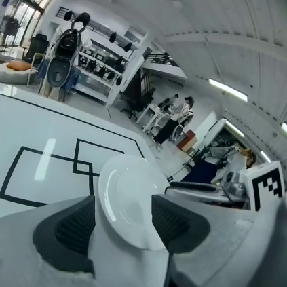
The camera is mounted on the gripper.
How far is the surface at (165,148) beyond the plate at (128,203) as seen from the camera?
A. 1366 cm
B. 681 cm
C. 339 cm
C
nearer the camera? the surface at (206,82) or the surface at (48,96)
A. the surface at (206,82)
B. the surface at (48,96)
B
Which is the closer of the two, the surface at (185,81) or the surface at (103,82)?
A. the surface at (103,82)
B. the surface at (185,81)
A
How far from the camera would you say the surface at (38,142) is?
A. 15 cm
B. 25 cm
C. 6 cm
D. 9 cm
D
